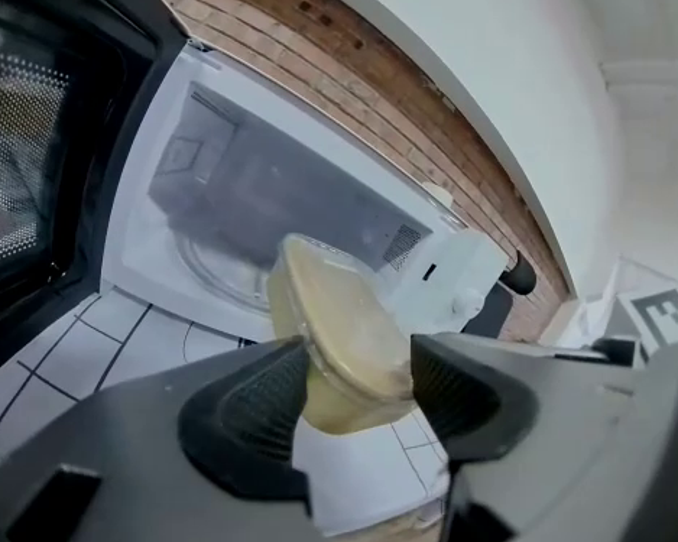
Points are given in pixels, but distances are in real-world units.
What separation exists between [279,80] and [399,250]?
0.57m

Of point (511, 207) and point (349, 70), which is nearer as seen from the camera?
point (349, 70)

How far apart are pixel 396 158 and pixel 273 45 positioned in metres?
0.51

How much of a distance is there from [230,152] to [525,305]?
2016 mm

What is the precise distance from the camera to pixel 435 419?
0.08m

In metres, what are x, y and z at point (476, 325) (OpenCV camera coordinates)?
(0.637, 0.279, 0.929)

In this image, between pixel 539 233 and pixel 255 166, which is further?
pixel 539 233

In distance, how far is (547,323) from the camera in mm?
1816

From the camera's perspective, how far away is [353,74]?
1.555 ft

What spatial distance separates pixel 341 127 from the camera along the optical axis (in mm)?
158

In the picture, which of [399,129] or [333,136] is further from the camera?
[399,129]

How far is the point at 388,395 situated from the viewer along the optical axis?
9.9 cm

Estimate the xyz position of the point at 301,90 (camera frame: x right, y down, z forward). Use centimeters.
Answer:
(-11.3, -49.0, 47.1)

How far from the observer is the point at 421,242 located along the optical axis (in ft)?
0.81

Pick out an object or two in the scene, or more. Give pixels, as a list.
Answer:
- food container (339, 331)

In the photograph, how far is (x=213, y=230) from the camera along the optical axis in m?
0.32

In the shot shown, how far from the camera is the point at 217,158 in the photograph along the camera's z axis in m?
0.34

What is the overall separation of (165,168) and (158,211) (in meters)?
0.06
